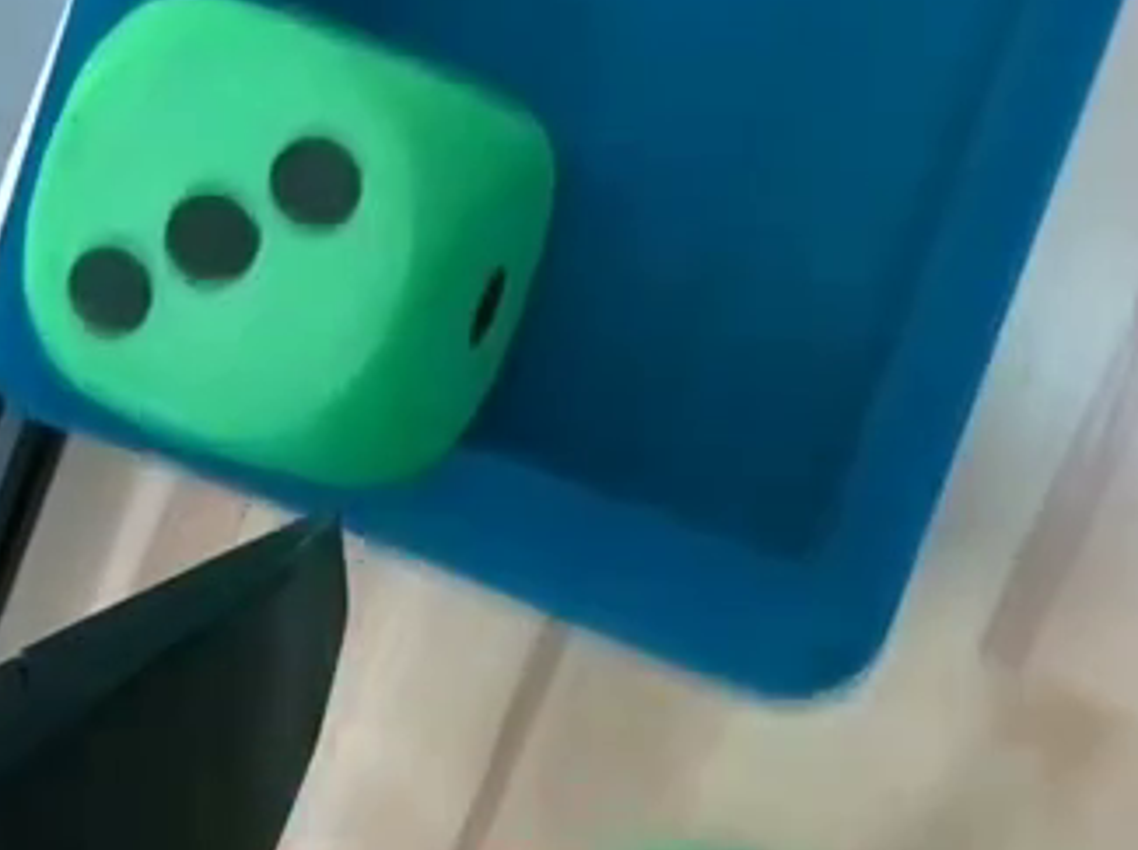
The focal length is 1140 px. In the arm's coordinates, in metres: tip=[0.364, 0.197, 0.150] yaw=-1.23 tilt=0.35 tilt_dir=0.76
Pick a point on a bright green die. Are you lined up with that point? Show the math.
Bright green die: pixel (278, 246)
Where the gripper would land: (801, 420)
Offset right in the image ≈ -0.089 m
Offset up in the image ≈ 0.037 m
Image right, in the arm's axes = (cos(yaw), sin(yaw)) = (cos(-1.23), sin(-1.23)) = (0.334, -0.942)
Image up, in the arm's axes = (-sin(yaw), cos(yaw)) = (0.942, 0.334)
Move = offset right × image right + offset up × image up = -0.089 × (0.334, -0.942) + 0.037 × (0.942, 0.334) = (0.005, 0.096) m
Goal = tip + move = (0.364, 0.197) + (0.005, 0.096) = (0.369, 0.293) m
Length of the move = √(0.005² + 0.096²) = 0.096 m
Lined up (within 0.02 m)? 0.096 ≥ 0.02, so no
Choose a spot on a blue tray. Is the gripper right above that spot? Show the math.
Blue tray: pixel (716, 138)
Where the gripper would land: (801, 420)
Offset right in the image ≈ -0.020 m
Offset up in the image ≈ 0.066 m
Image right, in the arm's axes = (cos(yaw), sin(yaw)) = (cos(-1.23), sin(-1.23)) = (0.334, -0.942)
Image up, in the arm's axes = (-sin(yaw), cos(yaw)) = (0.942, 0.334)
Move = offset right × image right + offset up × image up = -0.020 × (0.334, -0.942) + 0.066 × (0.942, 0.334) = (0.055, 0.041) m
Goal = tip + move = (0.364, 0.197) + (0.055, 0.041) = (0.419, 0.238) m
Length of the move = √(0.055² + 0.041²) = 0.069 m
Lined up (within 0.02 m)? 0.069 ≥ 0.02, so no
